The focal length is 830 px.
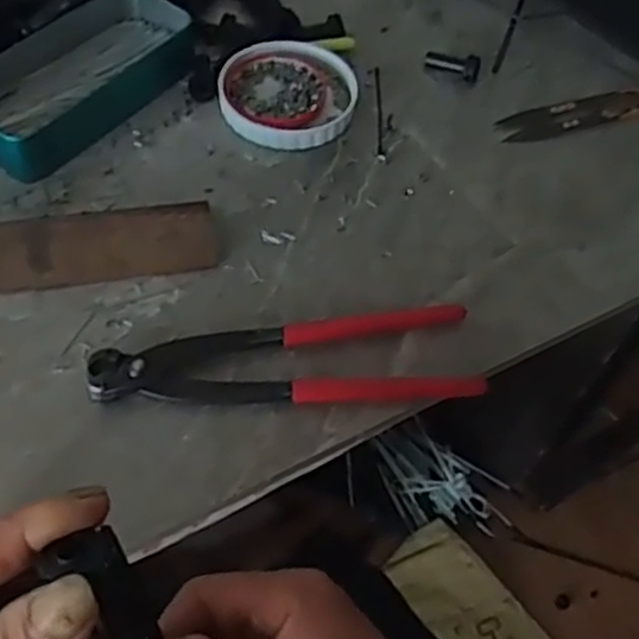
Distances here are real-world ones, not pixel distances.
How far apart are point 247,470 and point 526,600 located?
0.90 metres

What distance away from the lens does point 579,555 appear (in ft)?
4.02

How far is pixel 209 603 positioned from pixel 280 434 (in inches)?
4.64

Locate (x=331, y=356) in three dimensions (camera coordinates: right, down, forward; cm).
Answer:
(0.7, 2.0, 44.5)

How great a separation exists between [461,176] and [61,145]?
0.25m

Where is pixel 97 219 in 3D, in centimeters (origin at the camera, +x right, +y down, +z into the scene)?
(-12.0, -5.5, 45.2)

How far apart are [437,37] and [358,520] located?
2.591ft

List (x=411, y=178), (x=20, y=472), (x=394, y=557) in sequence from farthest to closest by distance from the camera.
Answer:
(x=394, y=557) → (x=411, y=178) → (x=20, y=472)

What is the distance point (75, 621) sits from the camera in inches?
9.46

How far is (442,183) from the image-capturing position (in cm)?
52.2

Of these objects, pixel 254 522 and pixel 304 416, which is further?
pixel 254 522

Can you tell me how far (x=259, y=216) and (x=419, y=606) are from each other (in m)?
0.84

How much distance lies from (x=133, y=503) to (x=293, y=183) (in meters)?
0.22

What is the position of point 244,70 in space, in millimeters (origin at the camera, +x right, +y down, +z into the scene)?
(-51, -170, 561)

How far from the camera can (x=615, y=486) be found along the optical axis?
1.26 meters

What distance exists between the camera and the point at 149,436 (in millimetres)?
410

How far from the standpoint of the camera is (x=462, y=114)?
0.56 metres

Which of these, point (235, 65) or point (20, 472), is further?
point (235, 65)

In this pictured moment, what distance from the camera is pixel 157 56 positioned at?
0.54m

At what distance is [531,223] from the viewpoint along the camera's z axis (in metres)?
0.51

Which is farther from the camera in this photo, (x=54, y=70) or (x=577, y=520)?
(x=577, y=520)

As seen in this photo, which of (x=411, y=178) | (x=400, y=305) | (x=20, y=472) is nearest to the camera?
(x=20, y=472)

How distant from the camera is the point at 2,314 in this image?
44.6 centimetres
